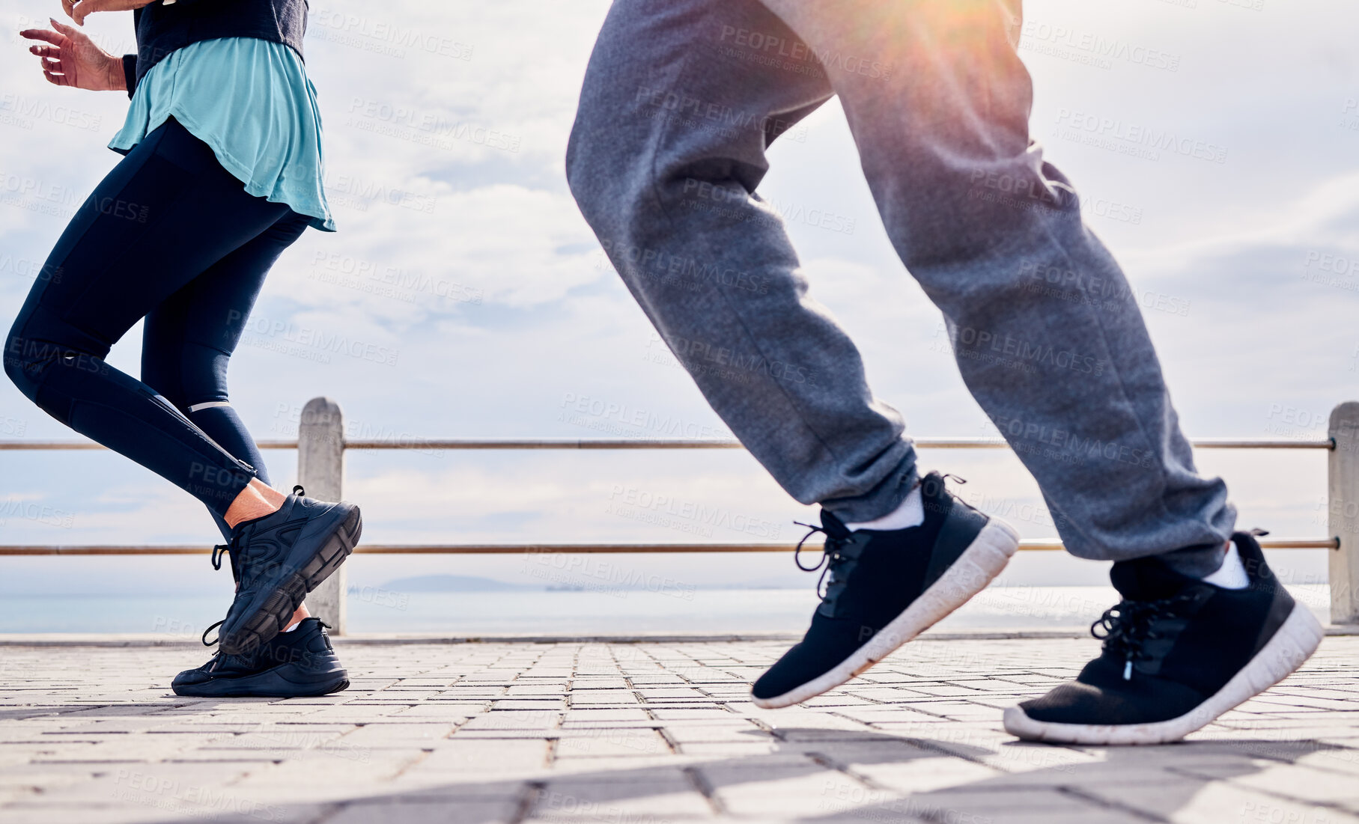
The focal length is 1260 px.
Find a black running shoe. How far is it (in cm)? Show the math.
Position in the image: (1175, 655)
Opposite edges: (1013, 733), (1292, 600)
Size in pixels = sqrt((1292 - 1013)**2 + (733 - 600)**2) = 309 px
Real size ~ 28.4 cm
Depth = focal length * real size / size in pixels = 1260 * 28.4 / 309 = 115.8 cm
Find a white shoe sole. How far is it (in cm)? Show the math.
Position in the image: (1203, 714)
Opposite edges: (1010, 733), (1320, 641)
Size in pixels = sqrt((1320 - 1010)**2 + (733 - 641)**2) = 323 px
Real size ~ 29.6 cm
Depth = focal length * real size / size in pixels = 1260 * 29.6 / 323 = 115.5 cm
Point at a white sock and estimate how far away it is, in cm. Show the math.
Position in the image: (898, 515)
Opposite edges: (851, 530), (925, 505)
Size in pixels = sqrt((925 - 851)**2 + (530 - 505)**2) = 78 px
Real size ~ 7.5 cm
Depth = focal length * real size / size in pixels = 1260 * 7.5 / 78 = 121.2 cm
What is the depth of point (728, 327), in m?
1.221
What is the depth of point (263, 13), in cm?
179.0
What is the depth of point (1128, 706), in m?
1.132
